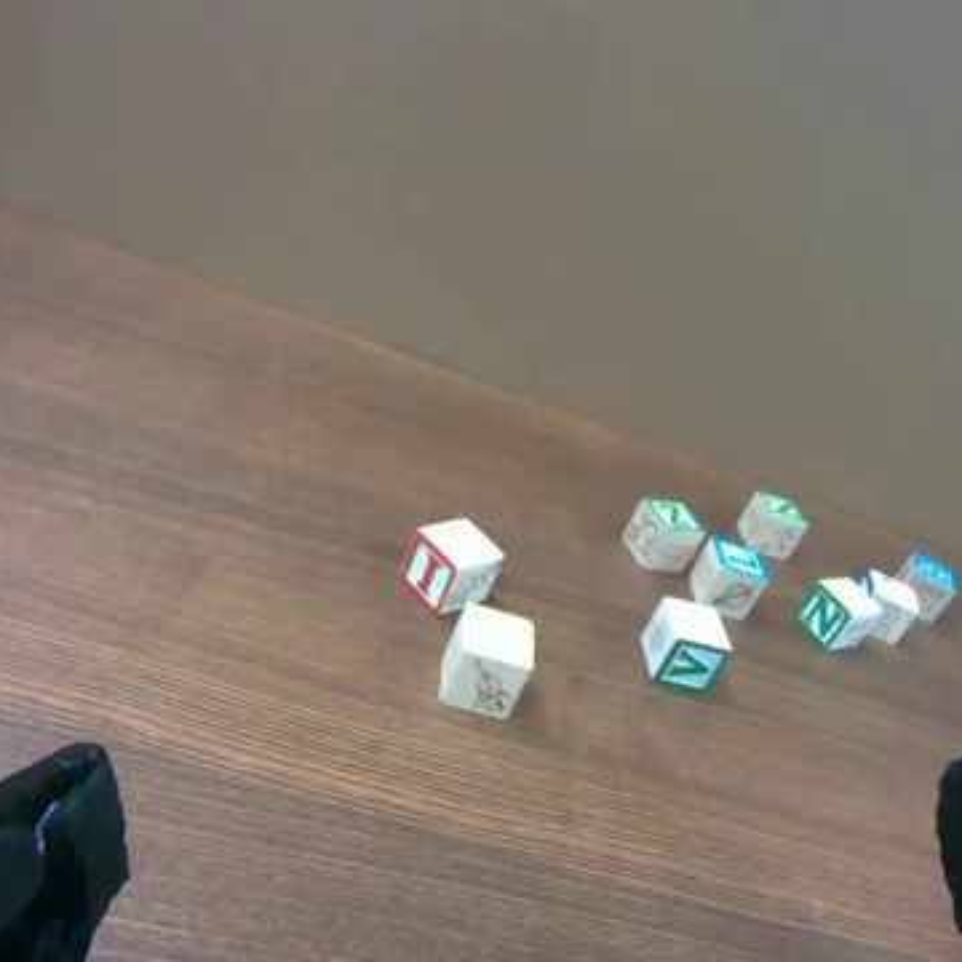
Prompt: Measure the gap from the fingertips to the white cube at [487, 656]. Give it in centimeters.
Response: 24.3 cm.

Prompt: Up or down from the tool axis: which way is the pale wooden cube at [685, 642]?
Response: Down.

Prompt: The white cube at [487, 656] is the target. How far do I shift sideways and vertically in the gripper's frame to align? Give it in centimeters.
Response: Left 2.2 cm / down 13.5 cm.

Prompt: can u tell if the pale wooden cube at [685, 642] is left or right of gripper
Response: Right.

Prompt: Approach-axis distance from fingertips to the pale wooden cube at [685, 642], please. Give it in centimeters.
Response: 25.5 cm.

